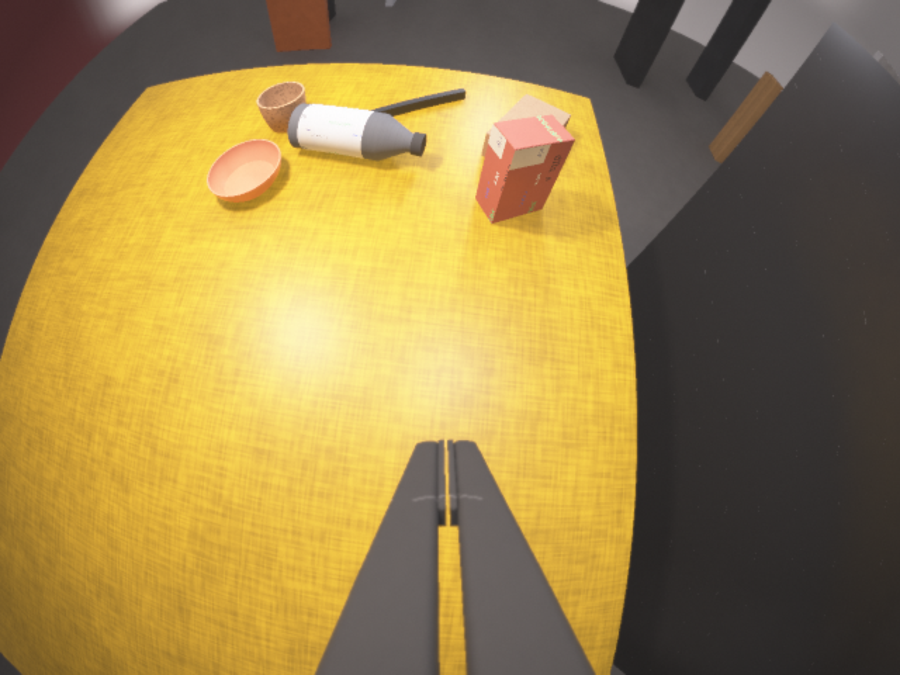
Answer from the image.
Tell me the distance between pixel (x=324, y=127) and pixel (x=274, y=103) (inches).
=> 6
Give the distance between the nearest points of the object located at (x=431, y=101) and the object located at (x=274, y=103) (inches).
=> 3
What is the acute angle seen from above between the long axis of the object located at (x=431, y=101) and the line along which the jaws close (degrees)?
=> 27
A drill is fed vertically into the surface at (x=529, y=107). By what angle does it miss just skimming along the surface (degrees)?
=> 90
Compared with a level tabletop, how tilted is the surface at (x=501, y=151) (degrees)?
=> 90
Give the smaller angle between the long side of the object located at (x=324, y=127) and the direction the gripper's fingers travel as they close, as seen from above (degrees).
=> 16
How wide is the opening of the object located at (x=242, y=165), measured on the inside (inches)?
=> 4
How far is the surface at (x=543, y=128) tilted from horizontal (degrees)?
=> 0
